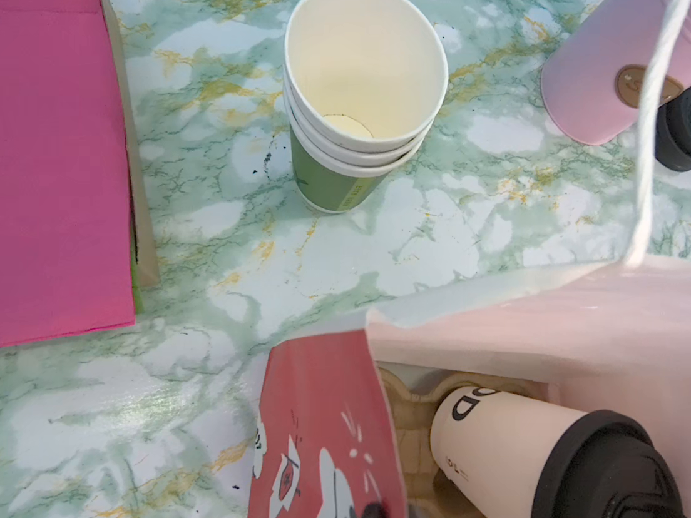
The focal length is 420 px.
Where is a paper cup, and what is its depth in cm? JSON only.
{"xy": [366, 62], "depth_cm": 25.4}
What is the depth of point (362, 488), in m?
0.089
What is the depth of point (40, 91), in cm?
26.3
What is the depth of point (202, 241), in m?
0.322
